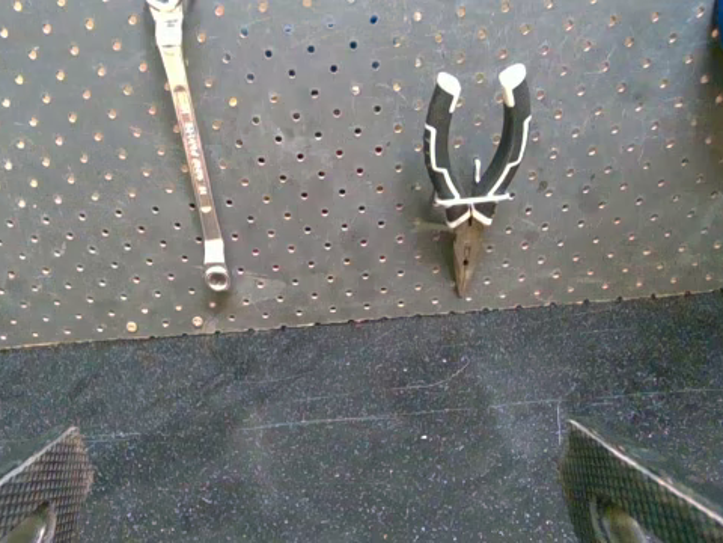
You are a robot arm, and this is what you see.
Operator: The wrench at 189,138 is how far from the camera?
A) 181.8 cm
B) 99.8 cm
C) 30.1 cm
D) 54.8 cm
Robot: C
Operator: Where along the depth axis is the point at 317,27, counting from the camera?
A) 29.0 cm
B) 46.4 cm
Robot: A
Operator: Tell me if the pliers at 503,160 is beyond 60 cm from the camera.
A) No
B) Yes
Robot: A
Operator: Range to the point at 521,141?
A) 30.7 cm
B) 14.5 cm
C) 6.9 cm
Robot: A
Operator: What's the depth of the point at 646,294 in this frame?
A) 9.3 cm
B) 19.2 cm
C) 39.8 cm
D) 82.3 cm
Robot: C
Operator: depth from camera for the point at 719,130
A) 34.5 cm
B) 21.5 cm
Robot: A
